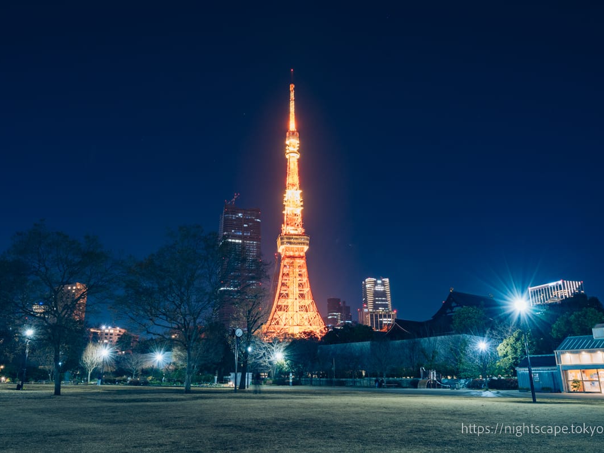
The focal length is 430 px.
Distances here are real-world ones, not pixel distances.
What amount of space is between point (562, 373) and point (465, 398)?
17.9 m

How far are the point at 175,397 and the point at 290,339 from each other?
50.5 metres

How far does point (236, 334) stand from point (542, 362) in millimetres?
29550

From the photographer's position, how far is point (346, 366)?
70138 mm

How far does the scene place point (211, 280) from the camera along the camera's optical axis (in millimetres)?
36527

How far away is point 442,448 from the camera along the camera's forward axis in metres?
8.86

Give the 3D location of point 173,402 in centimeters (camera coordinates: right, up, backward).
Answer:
(-658, -902, -2189)

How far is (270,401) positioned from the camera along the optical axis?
2435 cm

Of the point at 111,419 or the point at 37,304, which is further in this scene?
the point at 37,304

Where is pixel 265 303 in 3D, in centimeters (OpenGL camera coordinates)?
(-366, -771, -4320)

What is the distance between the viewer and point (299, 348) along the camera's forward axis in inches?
2909

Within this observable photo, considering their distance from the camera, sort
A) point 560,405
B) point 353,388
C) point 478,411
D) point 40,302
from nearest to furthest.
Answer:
point 478,411
point 560,405
point 40,302
point 353,388

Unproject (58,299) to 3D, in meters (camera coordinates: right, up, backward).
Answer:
(-17.70, -5.30, -30.92)

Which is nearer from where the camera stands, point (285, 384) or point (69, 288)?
point (69, 288)

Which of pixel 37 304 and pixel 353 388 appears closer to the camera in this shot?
pixel 37 304

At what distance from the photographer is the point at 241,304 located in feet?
132

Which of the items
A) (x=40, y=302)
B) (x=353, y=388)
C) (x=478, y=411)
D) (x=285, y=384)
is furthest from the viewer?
(x=285, y=384)

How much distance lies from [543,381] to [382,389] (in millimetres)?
15220

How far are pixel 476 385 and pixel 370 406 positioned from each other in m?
31.9

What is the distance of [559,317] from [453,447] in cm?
6004

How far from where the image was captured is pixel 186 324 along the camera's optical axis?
36779 millimetres

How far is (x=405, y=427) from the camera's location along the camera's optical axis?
1211 centimetres

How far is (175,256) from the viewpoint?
3545 cm
